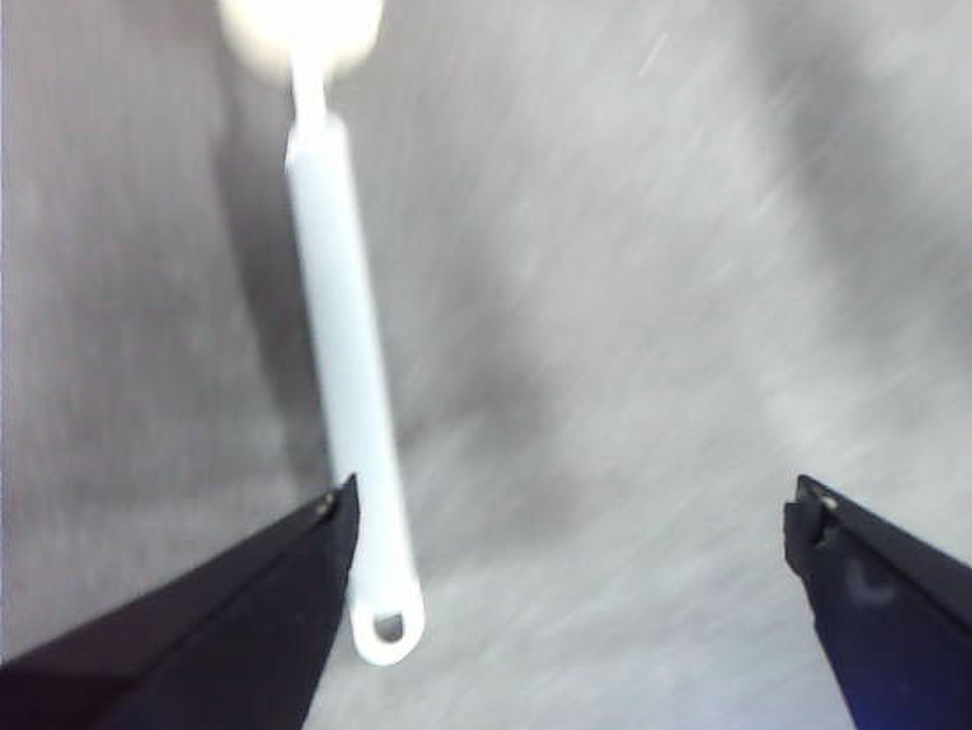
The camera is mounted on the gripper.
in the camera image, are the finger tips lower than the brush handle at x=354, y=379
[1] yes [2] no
[1]

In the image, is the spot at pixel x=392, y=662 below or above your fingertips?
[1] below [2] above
[1]

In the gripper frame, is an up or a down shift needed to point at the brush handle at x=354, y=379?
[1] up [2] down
[2]

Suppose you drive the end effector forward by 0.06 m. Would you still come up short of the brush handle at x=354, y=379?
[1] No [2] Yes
[2]

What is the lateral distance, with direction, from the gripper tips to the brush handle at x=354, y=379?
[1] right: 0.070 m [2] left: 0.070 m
[2]

